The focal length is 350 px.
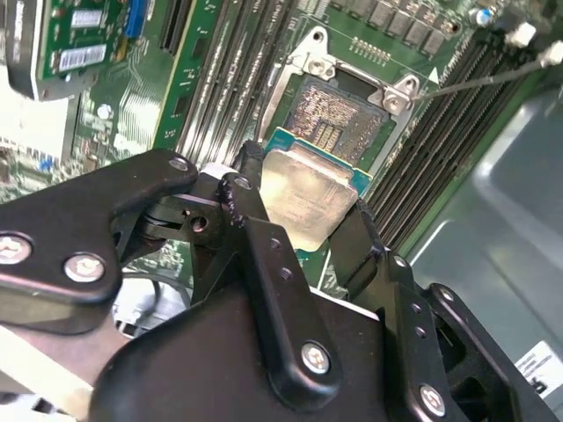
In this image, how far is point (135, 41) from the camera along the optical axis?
0.18m

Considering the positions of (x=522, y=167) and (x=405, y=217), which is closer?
(x=522, y=167)

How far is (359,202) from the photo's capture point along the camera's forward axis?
0.15 metres

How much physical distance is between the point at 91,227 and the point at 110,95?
15.3cm

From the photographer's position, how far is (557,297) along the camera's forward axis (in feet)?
0.46

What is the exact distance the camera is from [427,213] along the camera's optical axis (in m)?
0.23

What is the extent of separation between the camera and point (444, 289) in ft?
0.38

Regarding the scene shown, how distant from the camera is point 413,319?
0.09m

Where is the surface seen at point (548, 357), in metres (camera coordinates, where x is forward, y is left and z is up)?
(0.135, -0.105, -0.058)

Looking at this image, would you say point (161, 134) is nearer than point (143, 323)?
Yes

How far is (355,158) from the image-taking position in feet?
0.68

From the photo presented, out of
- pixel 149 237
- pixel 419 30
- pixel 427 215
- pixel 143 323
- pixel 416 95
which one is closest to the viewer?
pixel 149 237

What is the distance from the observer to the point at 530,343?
0.14 meters

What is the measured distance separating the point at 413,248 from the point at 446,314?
140 mm

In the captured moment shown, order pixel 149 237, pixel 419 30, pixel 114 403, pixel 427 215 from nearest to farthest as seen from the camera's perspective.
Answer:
pixel 114 403 < pixel 149 237 < pixel 419 30 < pixel 427 215

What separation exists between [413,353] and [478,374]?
0.102 feet

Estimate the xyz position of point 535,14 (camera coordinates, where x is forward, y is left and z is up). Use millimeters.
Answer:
(171, -127, 97)

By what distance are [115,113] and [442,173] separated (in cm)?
19.6

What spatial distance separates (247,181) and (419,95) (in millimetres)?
128

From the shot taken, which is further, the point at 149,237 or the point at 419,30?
the point at 419,30

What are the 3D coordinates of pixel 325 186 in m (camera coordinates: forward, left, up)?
(0.141, -0.019, 0.009)

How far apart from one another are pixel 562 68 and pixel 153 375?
0.751ft

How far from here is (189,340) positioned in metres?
0.06
